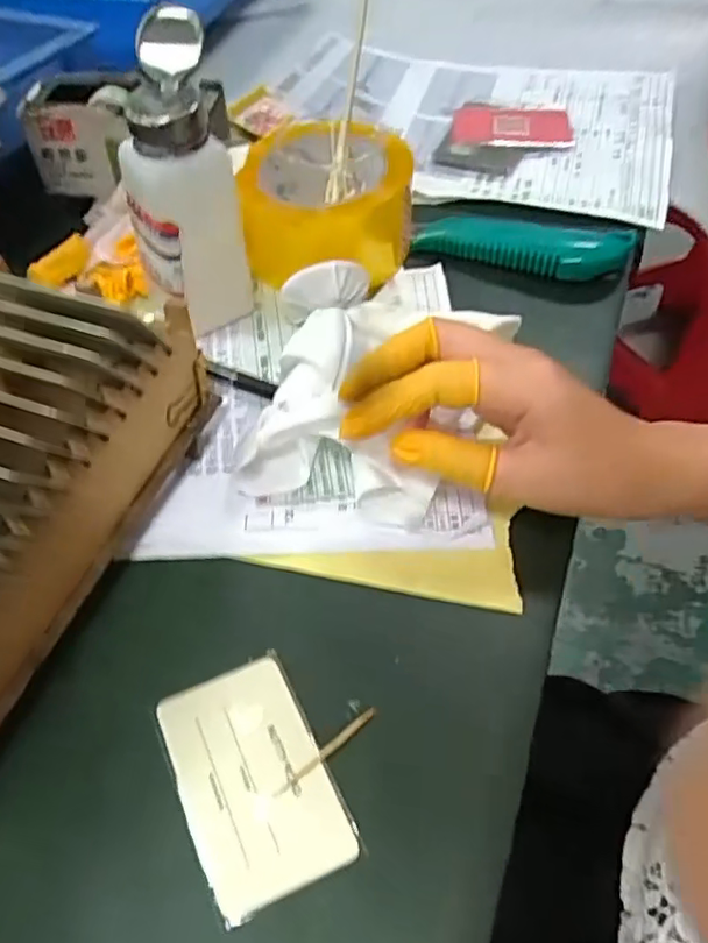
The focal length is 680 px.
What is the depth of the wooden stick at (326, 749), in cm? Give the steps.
Endpoints: (275, 797), (373, 708)
Real size ≈ 5.2 cm
Size in pixels = sqrt((373 - 275)^2 + (797 - 708)^2) = 132 px
Distance from the camera = focal length * real size / size in pixels = 680 * 5.2 / 132 = 26.8 cm
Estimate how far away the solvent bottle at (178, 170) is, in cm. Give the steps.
Endpoints: (143, 18), (214, 333)
Real size ≈ 17.6 cm
Size in pixels = sqrt((214 - 143)^2 + (333 - 18)^2) = 323 px
Distance from the camera = focal length * real size / size in pixels = 680 * 17.6 / 323 = 37.1 cm
